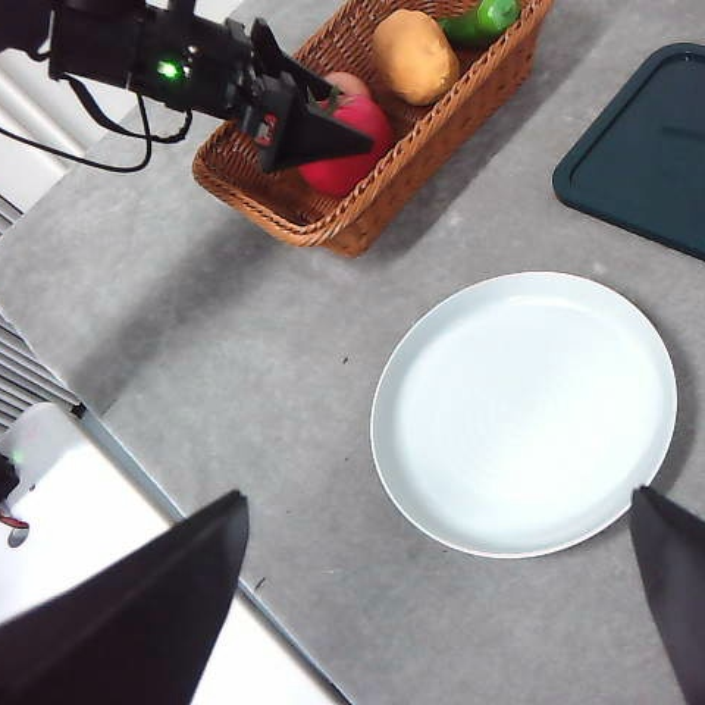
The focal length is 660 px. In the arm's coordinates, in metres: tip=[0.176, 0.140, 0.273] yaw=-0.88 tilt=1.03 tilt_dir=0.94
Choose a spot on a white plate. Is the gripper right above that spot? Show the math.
White plate: pixel (523, 407)
Where the gripper would land: (633, 697)
Offset right in the picture ≈ -0.038 m
Offset up in the picture ≈ 0.158 m
Picture right, in the arm's axes = (cos(yaw), sin(yaw)) = (cos(-0.88), sin(-0.88)) = (0.637, -0.771)
Picture up, in the arm's axes = (-sin(yaw), cos(yaw)) = (0.771, 0.637)
Move = offset right × picture right + offset up × picture up = -0.038 × (0.637, -0.771) + 0.158 × (0.771, 0.637) = (0.098, 0.130) m
Target = tip + move = (0.176, 0.140) + (0.098, 0.130) = (0.274, 0.270) m
Length of the move = √(0.098² + 0.130²) = 0.163 m
Lined up (within 0.02 m)? 0.163 ≥ 0.02, so no
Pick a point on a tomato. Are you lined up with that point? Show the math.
Tomato: pixel (334, 176)
Where the gripper would land: (633, 697)
Offset right in the picture ≈ -0.164 m
Offset up in the picture ≈ 0.363 m
Picture right, in the arm's axes = (cos(yaw), sin(yaw)) = (cos(-0.88), sin(-0.88)) = (0.637, -0.771)
Picture up, in the arm's axes = (-sin(yaw), cos(yaw)) = (0.771, 0.637)
Move = offset right × picture right + offset up × picture up = -0.164 × (0.637, -0.771) + 0.363 × (0.771, 0.637) = (0.175, 0.358) m
Target = tip + move = (0.176, 0.140) + (0.175, 0.358) = (0.351, 0.498) m
Length of the move = √(0.175² + 0.358²) = 0.398 m
Lined up (within 0.02 m)? 0.398 ≥ 0.02, so no
